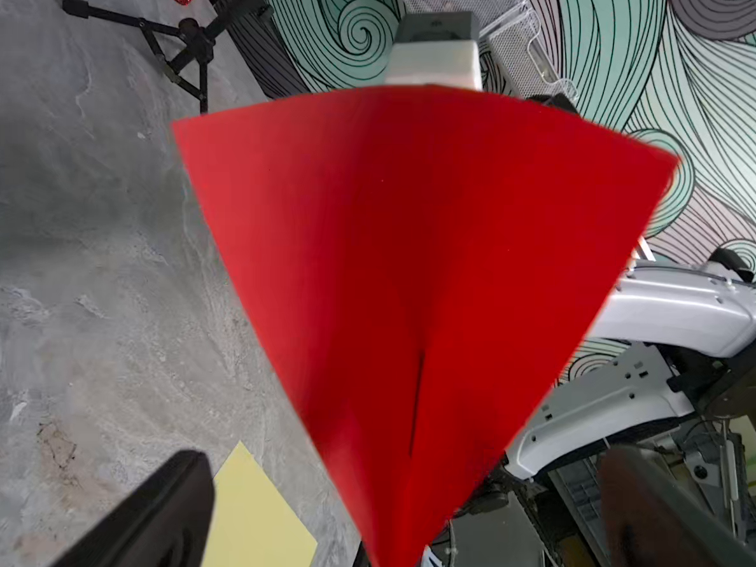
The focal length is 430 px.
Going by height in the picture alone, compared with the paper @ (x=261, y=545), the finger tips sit higher.
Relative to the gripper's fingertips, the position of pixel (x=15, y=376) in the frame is higher.
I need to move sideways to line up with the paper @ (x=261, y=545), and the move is 117 mm left.
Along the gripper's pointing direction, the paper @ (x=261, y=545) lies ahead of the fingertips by 141 mm.
